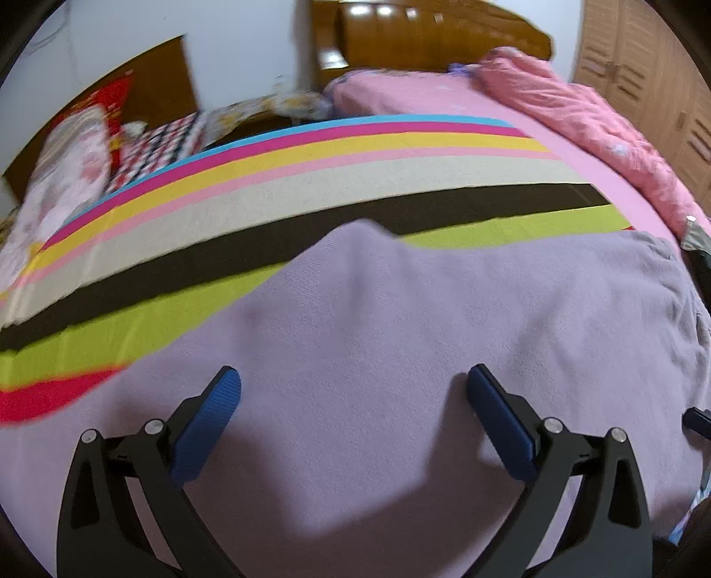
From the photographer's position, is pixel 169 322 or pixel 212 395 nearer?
pixel 212 395

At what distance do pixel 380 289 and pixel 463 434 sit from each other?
0.248ft

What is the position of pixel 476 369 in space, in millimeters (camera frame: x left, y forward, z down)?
(-50, 100, 31)

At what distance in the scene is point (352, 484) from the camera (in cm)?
8.4

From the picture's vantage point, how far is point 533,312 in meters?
0.124

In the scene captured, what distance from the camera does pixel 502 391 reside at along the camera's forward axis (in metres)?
0.084

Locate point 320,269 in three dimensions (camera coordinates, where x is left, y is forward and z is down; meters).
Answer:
(0.016, 0.129, -0.011)

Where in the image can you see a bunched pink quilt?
(577, 102)

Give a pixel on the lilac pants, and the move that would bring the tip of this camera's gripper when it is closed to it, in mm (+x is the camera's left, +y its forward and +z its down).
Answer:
(400,339), offset (-20, -14, -15)

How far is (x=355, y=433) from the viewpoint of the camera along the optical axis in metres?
0.096

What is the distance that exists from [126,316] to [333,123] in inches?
12.41

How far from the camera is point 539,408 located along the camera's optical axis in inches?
3.72

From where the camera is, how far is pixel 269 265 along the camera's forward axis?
166 mm

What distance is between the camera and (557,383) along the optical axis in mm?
99

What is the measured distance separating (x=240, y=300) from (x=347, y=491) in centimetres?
9.4

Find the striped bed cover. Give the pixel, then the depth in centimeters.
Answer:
(311, 178), 22.4 centimeters

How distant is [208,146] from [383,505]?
1.192 meters

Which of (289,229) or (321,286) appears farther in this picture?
(289,229)

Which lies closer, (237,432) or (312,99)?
(237,432)

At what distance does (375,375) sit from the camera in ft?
0.356
